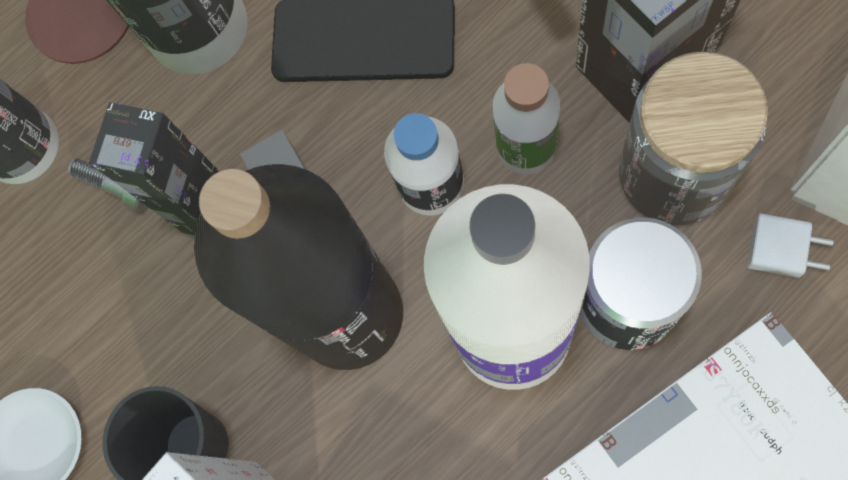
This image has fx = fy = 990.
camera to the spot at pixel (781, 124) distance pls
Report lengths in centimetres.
76.6

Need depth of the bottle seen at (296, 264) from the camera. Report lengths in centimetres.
50.7

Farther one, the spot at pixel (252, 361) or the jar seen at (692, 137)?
spot at pixel (252, 361)

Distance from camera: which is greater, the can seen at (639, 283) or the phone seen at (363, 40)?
phone

